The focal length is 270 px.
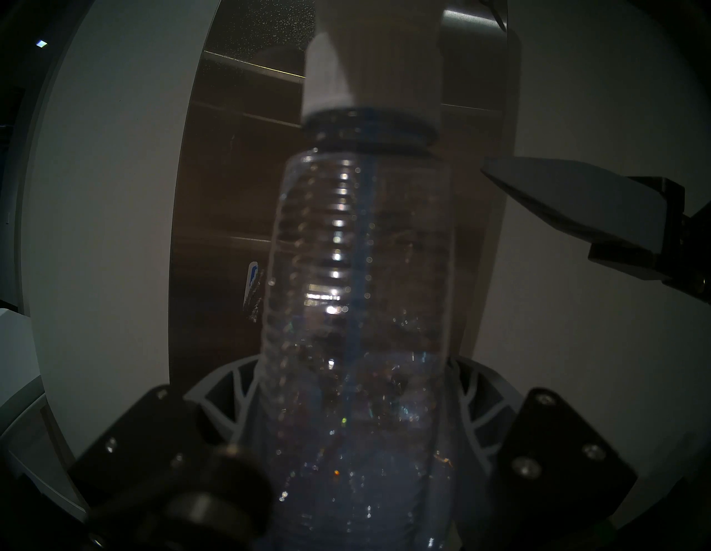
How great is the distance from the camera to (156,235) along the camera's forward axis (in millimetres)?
238

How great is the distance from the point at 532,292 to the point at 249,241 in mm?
354

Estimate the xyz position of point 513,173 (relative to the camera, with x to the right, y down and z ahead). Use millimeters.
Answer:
(59, -38, 94)

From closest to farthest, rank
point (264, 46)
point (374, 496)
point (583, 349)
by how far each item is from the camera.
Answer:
1. point (374, 496)
2. point (264, 46)
3. point (583, 349)

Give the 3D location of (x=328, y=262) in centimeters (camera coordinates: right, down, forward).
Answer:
(-0.8, -0.4, 7.8)

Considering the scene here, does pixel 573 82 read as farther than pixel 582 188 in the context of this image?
Yes

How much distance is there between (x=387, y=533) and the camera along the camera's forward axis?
0.075 meters

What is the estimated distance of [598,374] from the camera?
38.4 centimetres

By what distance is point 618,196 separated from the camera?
84mm

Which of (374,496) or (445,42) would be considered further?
(445,42)

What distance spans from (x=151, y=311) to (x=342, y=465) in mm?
267

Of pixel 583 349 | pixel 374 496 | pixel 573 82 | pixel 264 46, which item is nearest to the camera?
pixel 374 496

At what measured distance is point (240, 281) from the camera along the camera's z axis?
25.0cm

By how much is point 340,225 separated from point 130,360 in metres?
0.317

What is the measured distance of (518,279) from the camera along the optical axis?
1.109ft

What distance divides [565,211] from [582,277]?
1.190ft

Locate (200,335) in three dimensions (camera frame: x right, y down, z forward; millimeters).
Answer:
(-152, 59, 256)

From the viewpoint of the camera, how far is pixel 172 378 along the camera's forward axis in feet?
0.854

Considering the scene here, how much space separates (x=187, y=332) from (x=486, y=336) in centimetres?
35.3

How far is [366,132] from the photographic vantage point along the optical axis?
0.258 ft

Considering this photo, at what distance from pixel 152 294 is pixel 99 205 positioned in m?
0.108

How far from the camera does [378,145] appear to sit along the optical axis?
7.9cm

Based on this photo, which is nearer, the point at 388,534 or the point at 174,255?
the point at 388,534
